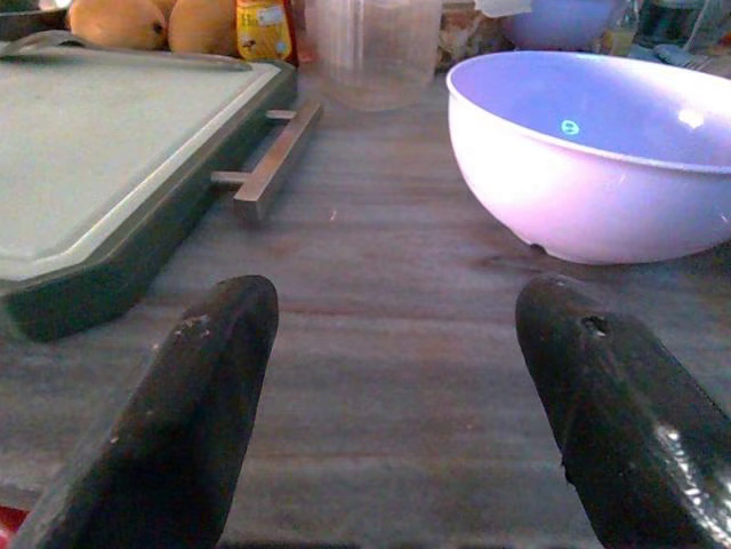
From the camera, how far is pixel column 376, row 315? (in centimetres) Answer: Its depth is about 16.5 centimetres.
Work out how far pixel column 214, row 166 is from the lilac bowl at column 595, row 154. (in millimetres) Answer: I get 167 millimetres.
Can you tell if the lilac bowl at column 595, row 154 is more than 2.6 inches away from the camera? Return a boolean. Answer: true
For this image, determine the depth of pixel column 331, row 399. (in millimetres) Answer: 136 millimetres or so.
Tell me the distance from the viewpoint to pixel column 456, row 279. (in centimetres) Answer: I'd say 18.4 centimetres.
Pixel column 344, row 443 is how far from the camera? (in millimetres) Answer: Roughly 126 millimetres from the viewpoint.
